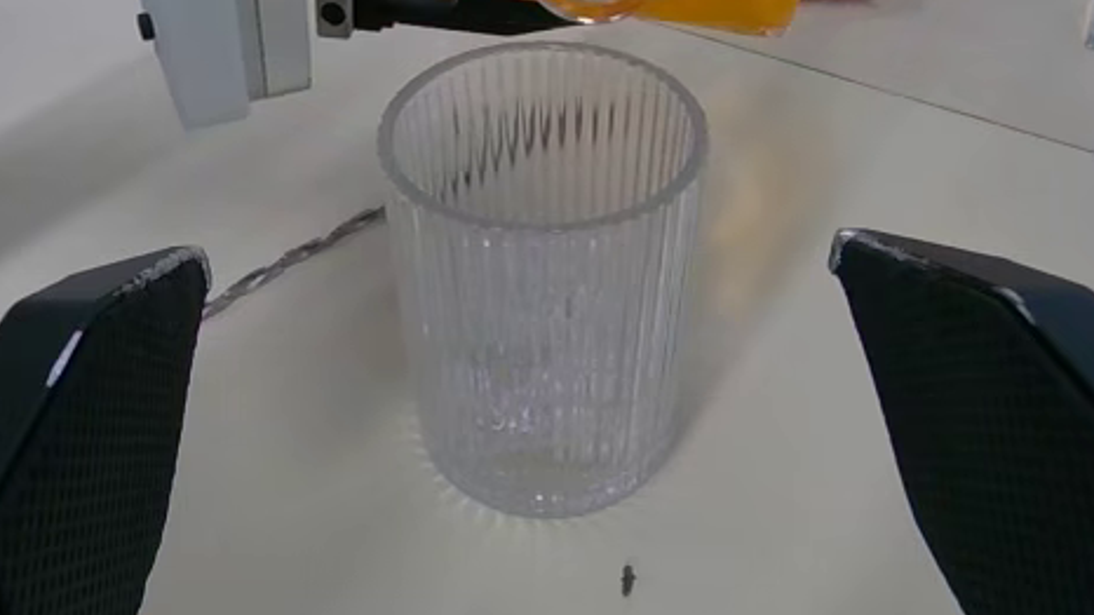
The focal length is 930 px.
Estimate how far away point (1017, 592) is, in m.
0.073
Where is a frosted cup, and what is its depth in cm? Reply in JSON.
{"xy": [541, 163], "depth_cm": 22.7}
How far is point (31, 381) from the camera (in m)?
0.067
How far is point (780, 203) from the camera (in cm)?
30.6
